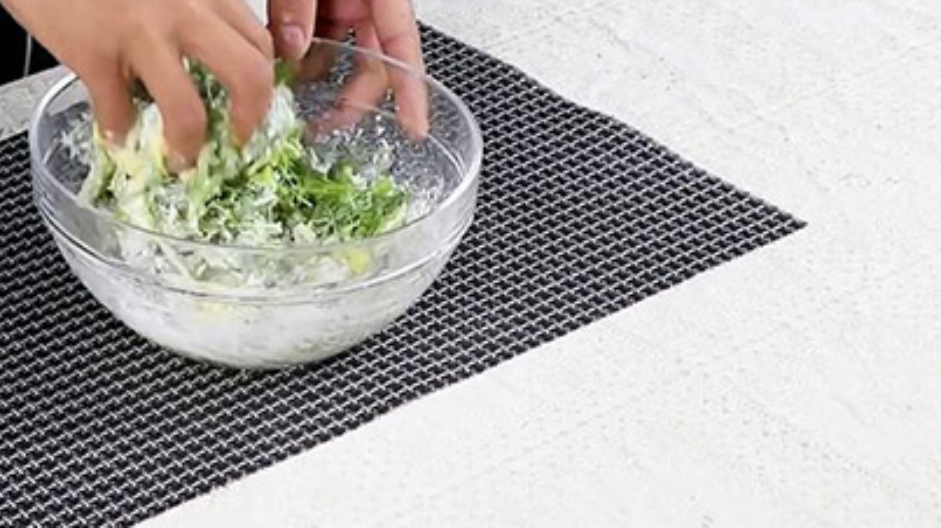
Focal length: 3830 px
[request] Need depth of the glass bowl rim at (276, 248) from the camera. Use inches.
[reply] 72.9 inches.
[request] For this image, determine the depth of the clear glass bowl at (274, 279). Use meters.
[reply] 1.877 meters.
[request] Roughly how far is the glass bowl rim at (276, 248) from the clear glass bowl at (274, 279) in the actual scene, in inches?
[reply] 1.2 inches.
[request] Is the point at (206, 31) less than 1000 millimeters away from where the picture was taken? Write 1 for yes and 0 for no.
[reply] 0
